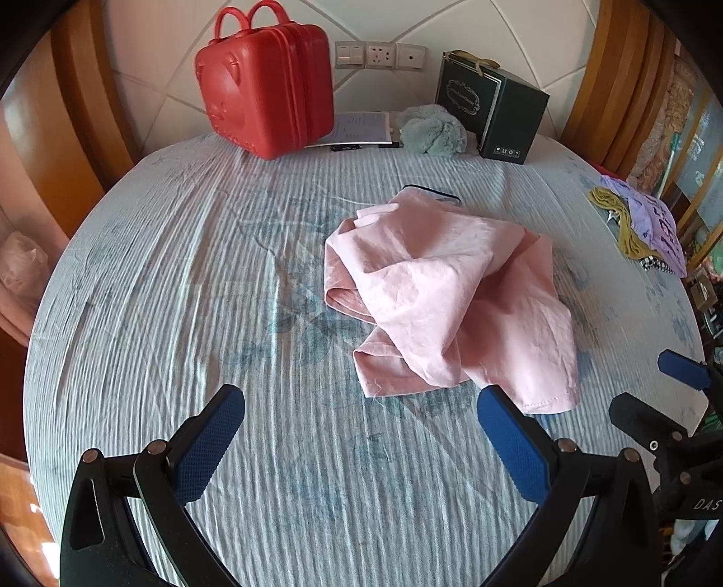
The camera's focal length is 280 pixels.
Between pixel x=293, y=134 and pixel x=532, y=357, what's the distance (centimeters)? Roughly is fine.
About 42 cm.
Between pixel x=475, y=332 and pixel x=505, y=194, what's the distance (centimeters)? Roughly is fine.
About 31 cm.
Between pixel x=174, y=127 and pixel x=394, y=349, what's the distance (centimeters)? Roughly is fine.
About 85 cm.
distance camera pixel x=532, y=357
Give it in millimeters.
Estimated at 195 mm.
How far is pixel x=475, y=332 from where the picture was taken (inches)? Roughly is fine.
9 in.
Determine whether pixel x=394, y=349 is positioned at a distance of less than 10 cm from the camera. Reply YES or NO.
NO
